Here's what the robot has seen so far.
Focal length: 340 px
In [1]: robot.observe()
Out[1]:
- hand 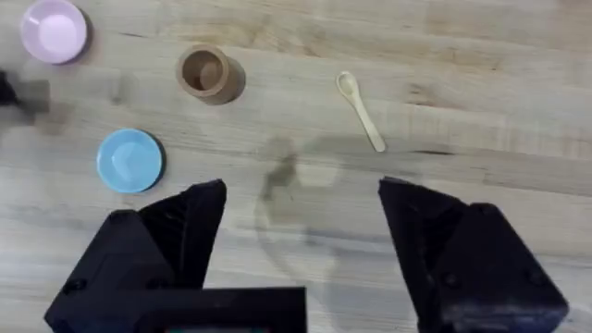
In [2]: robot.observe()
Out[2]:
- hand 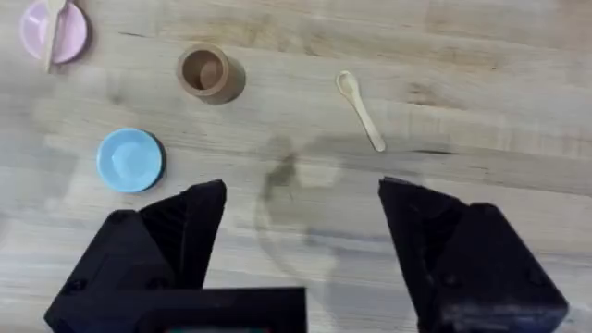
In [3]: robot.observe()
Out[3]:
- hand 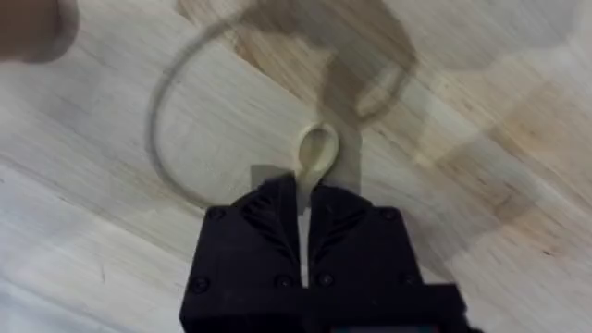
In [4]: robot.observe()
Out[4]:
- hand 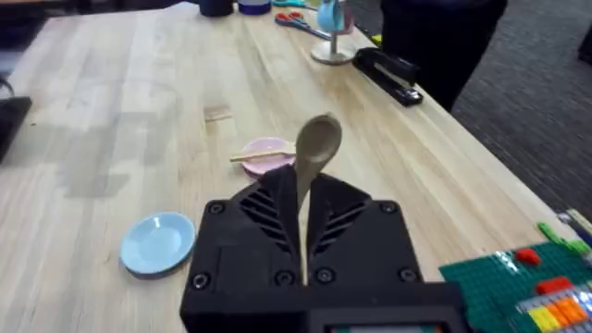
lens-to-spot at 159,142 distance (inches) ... 20.3
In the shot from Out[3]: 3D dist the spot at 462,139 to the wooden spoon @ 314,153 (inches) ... 3.4
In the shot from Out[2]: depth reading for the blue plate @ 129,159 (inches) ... 16.5
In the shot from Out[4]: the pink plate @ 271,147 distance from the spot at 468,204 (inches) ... 10.9
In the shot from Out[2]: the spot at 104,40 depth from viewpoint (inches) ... 16.5
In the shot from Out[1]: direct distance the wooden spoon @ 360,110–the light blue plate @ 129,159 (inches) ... 11.5
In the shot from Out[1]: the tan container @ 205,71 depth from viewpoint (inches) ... 16.1
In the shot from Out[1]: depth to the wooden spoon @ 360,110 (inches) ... 16.7
